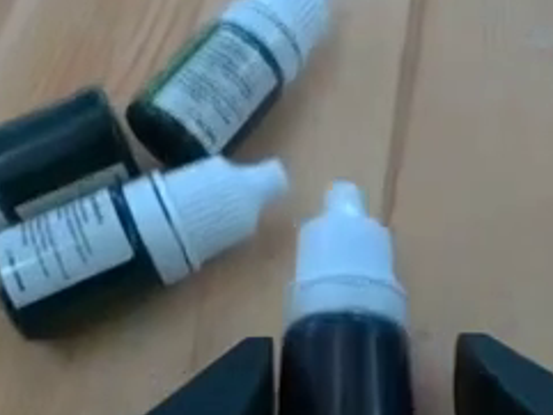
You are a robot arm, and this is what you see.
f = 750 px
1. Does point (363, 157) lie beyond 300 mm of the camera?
No.
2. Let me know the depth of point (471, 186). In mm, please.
130 mm.
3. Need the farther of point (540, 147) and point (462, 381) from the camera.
Point (540, 147).
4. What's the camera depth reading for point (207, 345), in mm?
121 mm.
